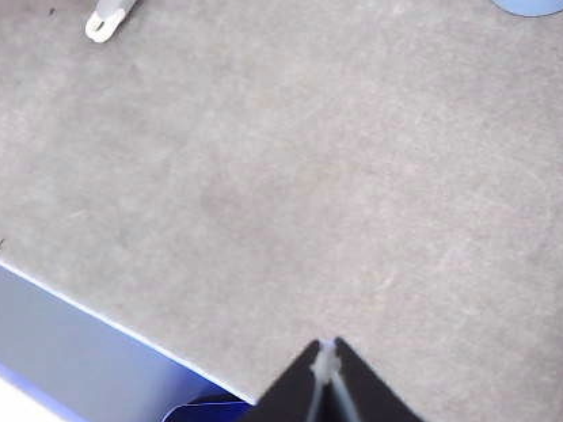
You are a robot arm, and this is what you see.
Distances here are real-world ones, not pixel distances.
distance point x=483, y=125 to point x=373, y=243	0.080 meters.
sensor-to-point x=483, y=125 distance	0.300 meters.
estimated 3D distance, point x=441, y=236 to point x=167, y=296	0.145 meters.
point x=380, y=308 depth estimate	0.287 meters.
